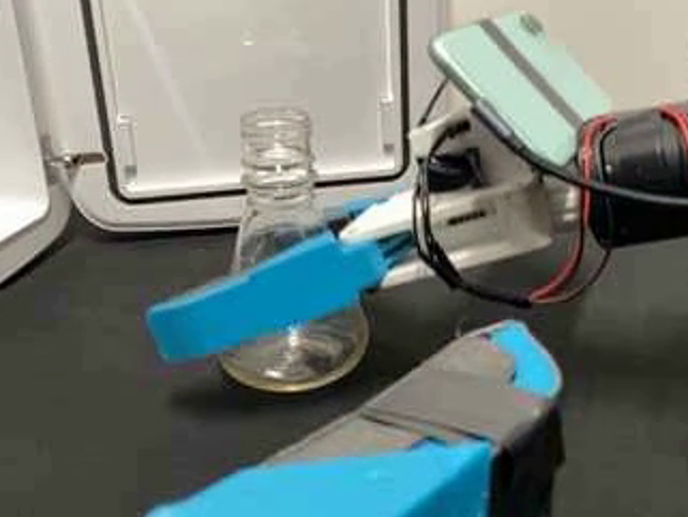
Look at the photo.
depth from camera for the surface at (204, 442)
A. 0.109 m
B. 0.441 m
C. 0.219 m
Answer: B. 0.441 m
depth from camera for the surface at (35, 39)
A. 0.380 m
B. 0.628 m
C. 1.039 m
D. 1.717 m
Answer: B. 0.628 m
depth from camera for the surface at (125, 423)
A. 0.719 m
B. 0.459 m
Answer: B. 0.459 m
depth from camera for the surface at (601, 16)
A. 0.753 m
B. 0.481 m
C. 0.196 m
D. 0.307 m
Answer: A. 0.753 m
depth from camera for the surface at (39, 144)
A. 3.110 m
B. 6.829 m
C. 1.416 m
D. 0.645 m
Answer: D. 0.645 m
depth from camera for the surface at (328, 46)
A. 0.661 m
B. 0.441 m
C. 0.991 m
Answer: A. 0.661 m
